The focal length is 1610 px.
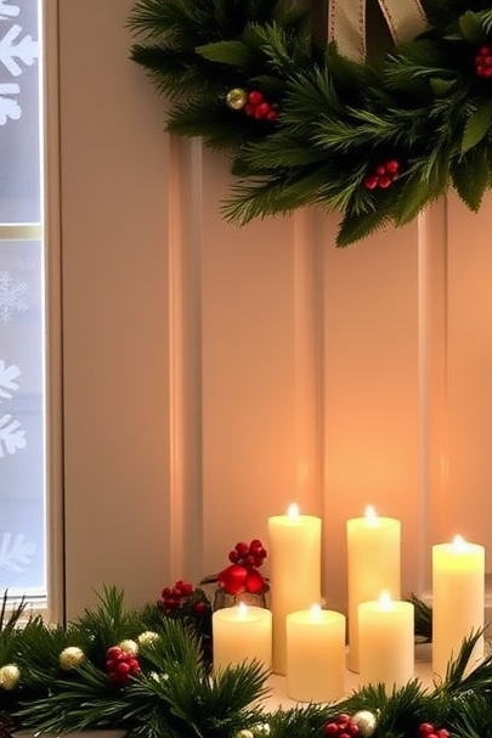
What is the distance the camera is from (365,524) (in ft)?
7.34

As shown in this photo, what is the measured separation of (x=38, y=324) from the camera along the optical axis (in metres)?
2.46

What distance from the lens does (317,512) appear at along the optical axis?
2414 millimetres

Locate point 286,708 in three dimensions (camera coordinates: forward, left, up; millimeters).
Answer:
(2070, -52, -430)

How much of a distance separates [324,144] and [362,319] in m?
0.31

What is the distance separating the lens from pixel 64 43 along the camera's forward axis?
2.33 meters

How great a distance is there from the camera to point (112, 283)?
2.36 meters

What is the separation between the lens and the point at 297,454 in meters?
2.39

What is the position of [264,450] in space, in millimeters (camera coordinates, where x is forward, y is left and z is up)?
(2385, -27, -119)

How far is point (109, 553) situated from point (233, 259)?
467 mm

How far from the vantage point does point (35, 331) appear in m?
2.46

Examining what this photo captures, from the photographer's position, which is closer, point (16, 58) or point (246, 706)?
point (246, 706)

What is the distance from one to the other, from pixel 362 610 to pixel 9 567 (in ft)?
2.11

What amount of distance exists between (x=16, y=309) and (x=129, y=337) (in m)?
0.21

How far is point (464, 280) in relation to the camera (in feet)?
7.80

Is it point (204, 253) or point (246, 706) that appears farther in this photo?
point (204, 253)

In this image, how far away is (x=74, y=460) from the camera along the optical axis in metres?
2.37

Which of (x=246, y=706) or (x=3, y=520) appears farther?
(x=3, y=520)

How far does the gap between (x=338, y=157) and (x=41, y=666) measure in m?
0.79

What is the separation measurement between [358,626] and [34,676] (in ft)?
1.40

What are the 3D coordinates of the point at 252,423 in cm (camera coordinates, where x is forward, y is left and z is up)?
(238, -1, -8)
